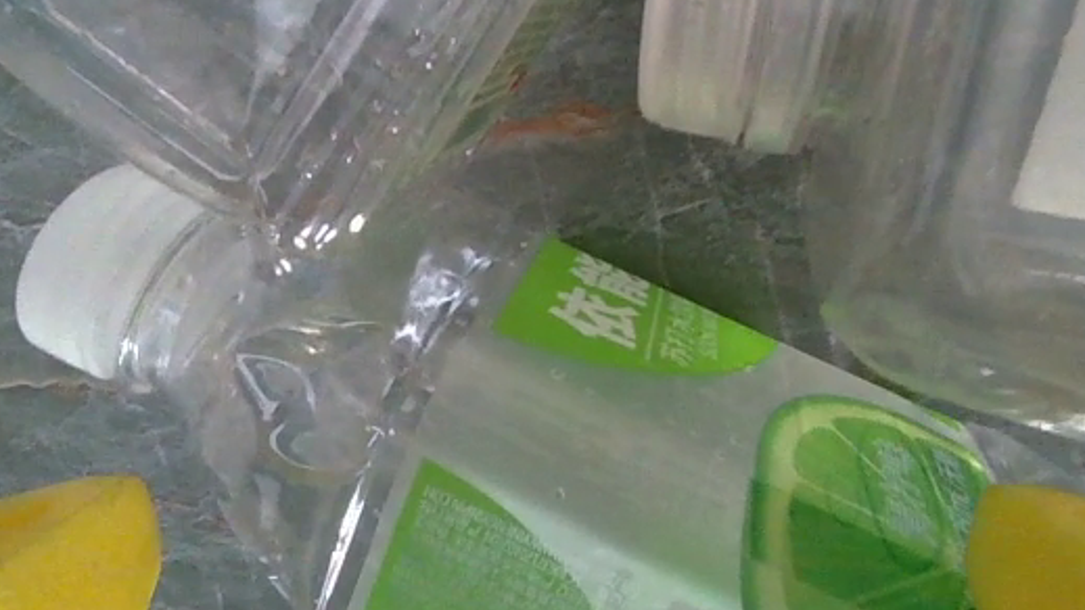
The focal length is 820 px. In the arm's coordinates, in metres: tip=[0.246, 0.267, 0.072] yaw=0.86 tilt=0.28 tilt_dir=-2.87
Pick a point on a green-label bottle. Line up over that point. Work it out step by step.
Green-label bottle: at (678, 552)
Where the gripper would land: (563, 517)
Error right in the image ≈ 0.013 m
Error up in the image ≈ -0.002 m
Image right, in the arm's axes = (cos(yaw), sin(yaw)) = (cos(0.86), sin(0.86)) = (0.652, 0.758)
Image up, in the arm's axes = (-sin(yaw), cos(yaw)) = (-0.758, 0.652)
Move = error right × image right + error up × image up = 0.013 × (0.652, 0.758) + (-0.002) × (-0.758, 0.652) = (0.010, 0.009) m
Goal = tip + move = (0.246, 0.267) + (0.010, 0.009) = (0.256, 0.276) m
Distance to move = √(0.010² + 0.009²) = 0.013 m
Lined up to begin with (within 0.02 m)? 0.013 < 0.02, so yes
